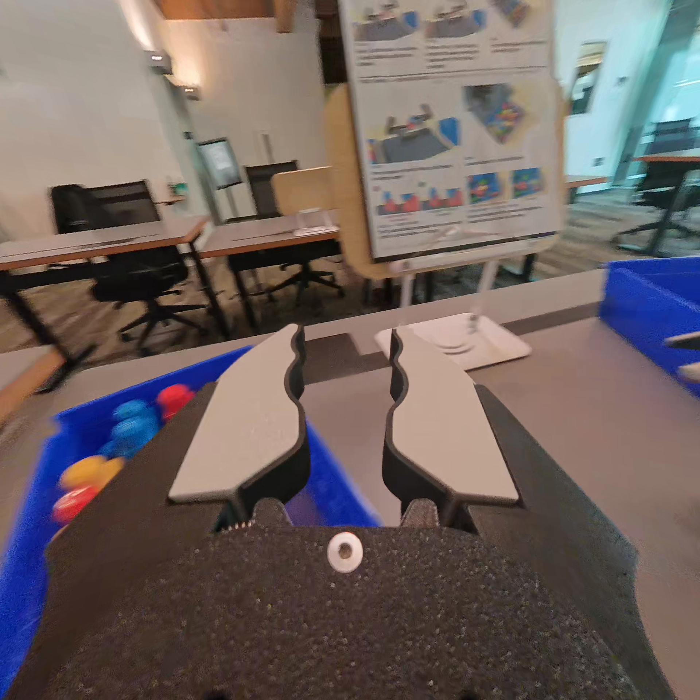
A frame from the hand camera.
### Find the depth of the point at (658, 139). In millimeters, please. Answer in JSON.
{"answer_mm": 2641}

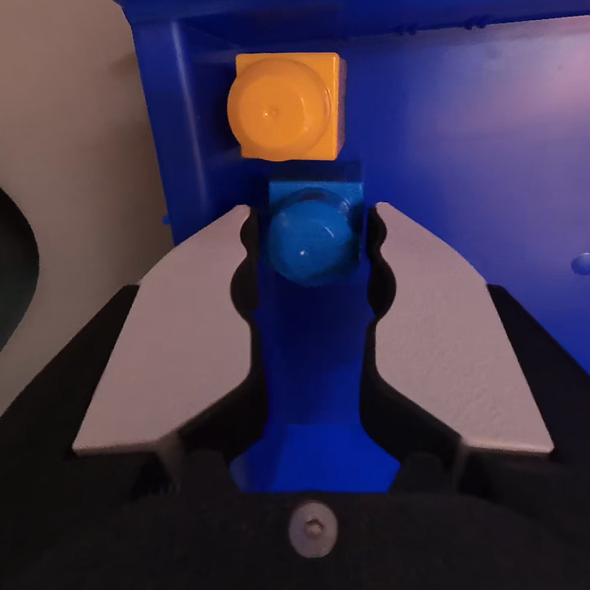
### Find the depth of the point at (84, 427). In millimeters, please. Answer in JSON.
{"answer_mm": 70}

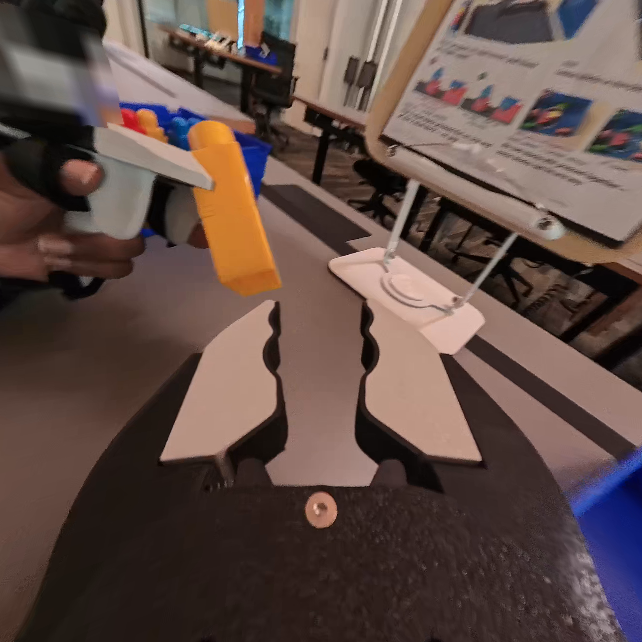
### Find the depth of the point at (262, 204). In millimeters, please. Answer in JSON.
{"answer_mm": 530}

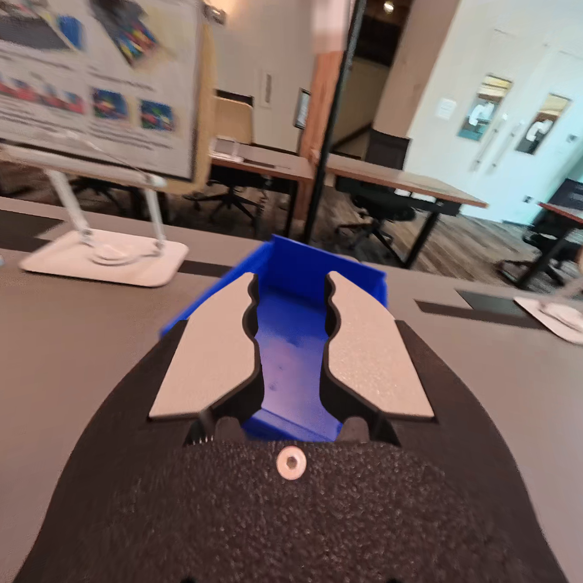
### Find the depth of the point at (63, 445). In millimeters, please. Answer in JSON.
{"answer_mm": 229}

